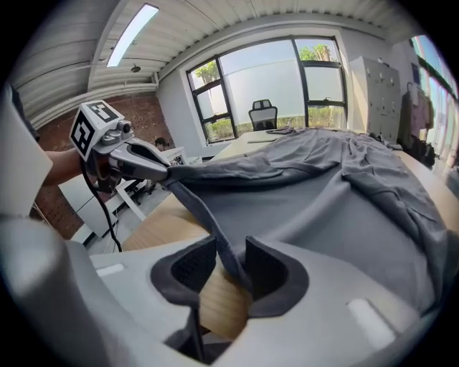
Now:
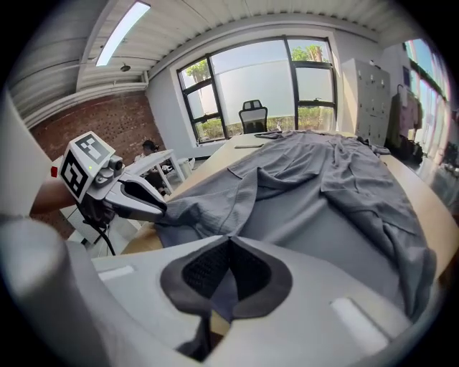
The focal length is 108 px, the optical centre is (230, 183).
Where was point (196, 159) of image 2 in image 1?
[206, 158]
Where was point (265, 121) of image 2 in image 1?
[275, 121]
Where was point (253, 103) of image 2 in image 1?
[263, 103]
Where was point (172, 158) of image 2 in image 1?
[182, 155]
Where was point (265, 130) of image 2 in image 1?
[275, 128]
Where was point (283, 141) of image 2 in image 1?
[297, 136]
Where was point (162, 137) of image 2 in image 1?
[172, 137]
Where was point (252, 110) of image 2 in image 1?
[261, 110]
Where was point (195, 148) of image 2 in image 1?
[205, 147]
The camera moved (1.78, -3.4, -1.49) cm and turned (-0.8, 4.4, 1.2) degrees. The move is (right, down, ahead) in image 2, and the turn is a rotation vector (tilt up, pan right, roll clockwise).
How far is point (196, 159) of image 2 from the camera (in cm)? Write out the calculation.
Match in image 1: (206, 158)
Lens distortion: small
Without the rotation = (206, 158) rotated by (0.8, -4.4, -1.2) degrees = (196, 156)
Parallax in y = 156 - 159 = -3 px, too small to triangulate
Depth ≈ 302.6 cm
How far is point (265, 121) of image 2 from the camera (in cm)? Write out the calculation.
Match in image 1: (275, 121)
Lens distortion: too large to triangulate
Depth ≈ 172.5 cm
